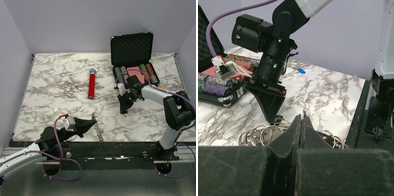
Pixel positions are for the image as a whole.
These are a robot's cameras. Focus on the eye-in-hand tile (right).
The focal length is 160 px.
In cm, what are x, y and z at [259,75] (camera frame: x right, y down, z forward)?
(-8.1, -4.9, 36.7)

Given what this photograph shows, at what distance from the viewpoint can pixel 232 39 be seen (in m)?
0.355

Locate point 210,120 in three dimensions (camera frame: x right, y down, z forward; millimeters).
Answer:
(-222, 57, 436)

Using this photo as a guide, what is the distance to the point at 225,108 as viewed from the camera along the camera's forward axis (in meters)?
0.477

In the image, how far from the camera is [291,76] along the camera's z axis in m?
0.673

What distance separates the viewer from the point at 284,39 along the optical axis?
335 millimetres

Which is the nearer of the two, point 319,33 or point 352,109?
point 352,109

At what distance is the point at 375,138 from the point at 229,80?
464 millimetres

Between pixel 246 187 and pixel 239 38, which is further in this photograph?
pixel 239 38

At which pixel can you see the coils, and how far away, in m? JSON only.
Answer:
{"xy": [265, 135], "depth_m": 0.392}

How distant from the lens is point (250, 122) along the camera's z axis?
1.432ft

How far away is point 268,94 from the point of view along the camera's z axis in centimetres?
38.1

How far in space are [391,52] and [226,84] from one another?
46.6 centimetres

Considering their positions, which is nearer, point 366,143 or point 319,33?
point 366,143

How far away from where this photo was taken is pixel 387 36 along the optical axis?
0.339 metres

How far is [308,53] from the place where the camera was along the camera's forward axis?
32.51 inches

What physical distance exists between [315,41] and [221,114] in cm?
54.6

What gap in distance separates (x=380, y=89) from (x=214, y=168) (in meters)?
0.444
